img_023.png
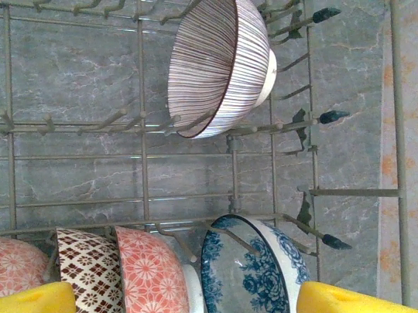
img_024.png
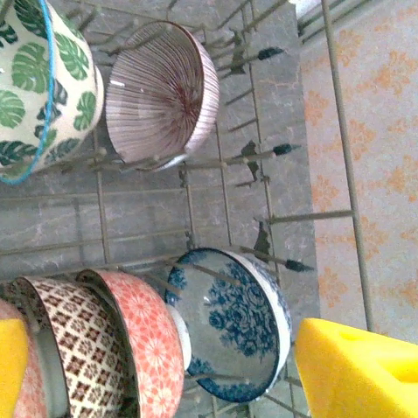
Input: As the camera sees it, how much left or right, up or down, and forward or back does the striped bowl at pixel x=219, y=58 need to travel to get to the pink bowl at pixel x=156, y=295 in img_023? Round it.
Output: left: 5 centimeters, then down: 18 centimeters, then back: 10 centimeters
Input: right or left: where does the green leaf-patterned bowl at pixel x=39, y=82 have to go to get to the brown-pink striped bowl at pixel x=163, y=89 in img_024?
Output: right
